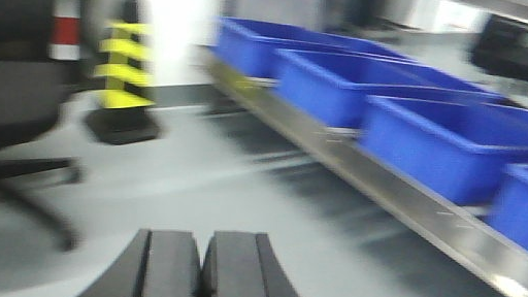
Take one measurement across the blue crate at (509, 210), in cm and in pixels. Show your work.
Physical span ≈ 16.2 cm
Opposite edges: (509, 166), (509, 237)
Span in the image = 237 − 166 = 71 px
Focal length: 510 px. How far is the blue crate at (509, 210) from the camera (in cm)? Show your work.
Distance = focal length × physical span / span in the image = 510 × 16.2 / 71 = 116.4 cm
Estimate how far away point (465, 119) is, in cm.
154.9
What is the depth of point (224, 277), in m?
0.10
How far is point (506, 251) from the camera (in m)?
1.13
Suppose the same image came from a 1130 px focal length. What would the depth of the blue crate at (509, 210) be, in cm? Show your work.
Distance = focal length × physical span / span in the image = 1130 × 16.2 / 71 = 257.8 cm
